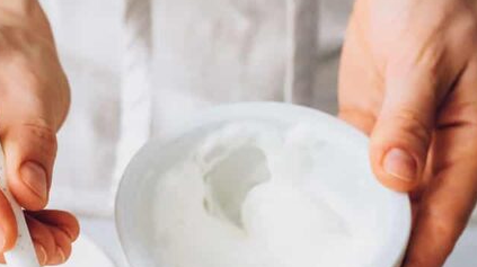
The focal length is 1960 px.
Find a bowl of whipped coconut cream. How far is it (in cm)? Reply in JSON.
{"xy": [261, 229], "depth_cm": 80.0}
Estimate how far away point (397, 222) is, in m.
0.772
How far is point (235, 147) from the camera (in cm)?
80.8
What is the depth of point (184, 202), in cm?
79.0
